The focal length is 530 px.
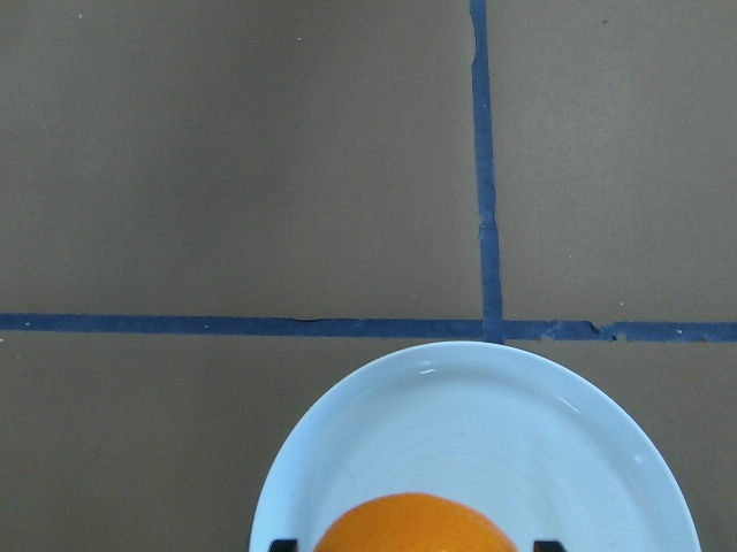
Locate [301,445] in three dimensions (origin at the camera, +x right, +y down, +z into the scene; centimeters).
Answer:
(-3.3, 8.1, 25.2)

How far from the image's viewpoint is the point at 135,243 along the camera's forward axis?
0.306m

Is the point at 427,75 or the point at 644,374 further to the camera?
the point at 427,75

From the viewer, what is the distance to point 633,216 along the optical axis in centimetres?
28.0

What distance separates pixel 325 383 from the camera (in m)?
0.272

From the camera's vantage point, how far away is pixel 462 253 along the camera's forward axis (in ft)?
0.932

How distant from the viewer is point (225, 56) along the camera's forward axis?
0.338m

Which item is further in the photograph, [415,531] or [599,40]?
[599,40]

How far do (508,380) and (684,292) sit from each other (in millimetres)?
101

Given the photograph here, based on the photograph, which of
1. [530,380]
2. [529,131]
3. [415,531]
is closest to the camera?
[415,531]

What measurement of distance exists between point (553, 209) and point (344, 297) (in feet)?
0.398

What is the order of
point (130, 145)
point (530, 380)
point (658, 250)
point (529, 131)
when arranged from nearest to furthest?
point (530, 380) → point (658, 250) → point (529, 131) → point (130, 145)

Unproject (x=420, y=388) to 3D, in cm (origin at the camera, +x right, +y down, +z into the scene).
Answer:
(2.5, 5.5, 25.8)

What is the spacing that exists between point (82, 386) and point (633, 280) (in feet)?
0.965

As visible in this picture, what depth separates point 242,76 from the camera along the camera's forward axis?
1.088ft

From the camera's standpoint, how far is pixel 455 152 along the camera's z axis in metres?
0.302

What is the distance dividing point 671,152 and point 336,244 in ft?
0.619

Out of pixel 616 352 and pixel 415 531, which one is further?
pixel 616 352

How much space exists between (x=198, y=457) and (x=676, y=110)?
31.6 centimetres

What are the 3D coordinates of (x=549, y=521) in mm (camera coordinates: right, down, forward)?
(81, 112, 241)

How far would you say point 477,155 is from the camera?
0.299m

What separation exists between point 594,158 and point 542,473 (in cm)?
16.8

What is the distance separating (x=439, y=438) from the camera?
255 mm
